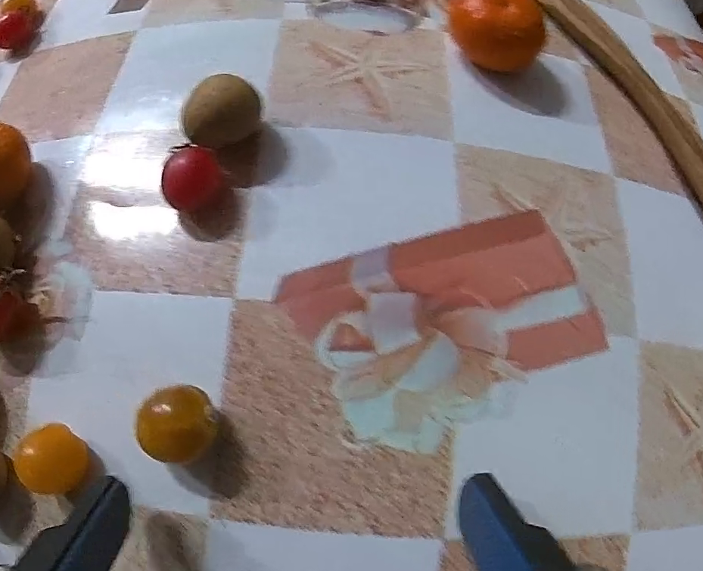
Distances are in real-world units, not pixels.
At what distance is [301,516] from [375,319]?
5.9cm

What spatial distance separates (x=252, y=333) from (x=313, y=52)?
0.114 metres

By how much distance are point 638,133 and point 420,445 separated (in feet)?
0.527

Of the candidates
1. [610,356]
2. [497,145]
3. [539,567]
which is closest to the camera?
[539,567]

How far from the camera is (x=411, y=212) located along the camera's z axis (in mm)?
145

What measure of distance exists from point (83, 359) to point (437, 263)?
11.2cm

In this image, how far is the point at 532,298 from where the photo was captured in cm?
13.8

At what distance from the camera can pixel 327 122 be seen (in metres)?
0.156

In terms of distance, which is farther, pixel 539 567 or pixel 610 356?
pixel 610 356

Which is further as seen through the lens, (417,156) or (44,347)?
(417,156)

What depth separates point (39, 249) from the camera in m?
0.136

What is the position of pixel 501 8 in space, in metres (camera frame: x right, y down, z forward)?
(0.057, -0.103, 0.144)

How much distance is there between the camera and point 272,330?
0.426 ft

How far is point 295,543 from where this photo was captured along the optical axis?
11.1 centimetres

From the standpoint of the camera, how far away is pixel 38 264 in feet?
0.439

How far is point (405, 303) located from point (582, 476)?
7.6cm

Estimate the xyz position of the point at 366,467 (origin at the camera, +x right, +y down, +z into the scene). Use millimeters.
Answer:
(5, 49, 119)

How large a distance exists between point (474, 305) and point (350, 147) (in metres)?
0.066

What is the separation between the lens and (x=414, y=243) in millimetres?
141

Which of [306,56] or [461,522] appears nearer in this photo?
[461,522]

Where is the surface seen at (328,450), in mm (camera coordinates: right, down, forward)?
(-6, 44, 120)

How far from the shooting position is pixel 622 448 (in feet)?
0.405

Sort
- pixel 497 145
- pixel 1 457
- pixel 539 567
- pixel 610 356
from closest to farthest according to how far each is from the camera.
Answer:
pixel 539 567 < pixel 1 457 < pixel 610 356 < pixel 497 145
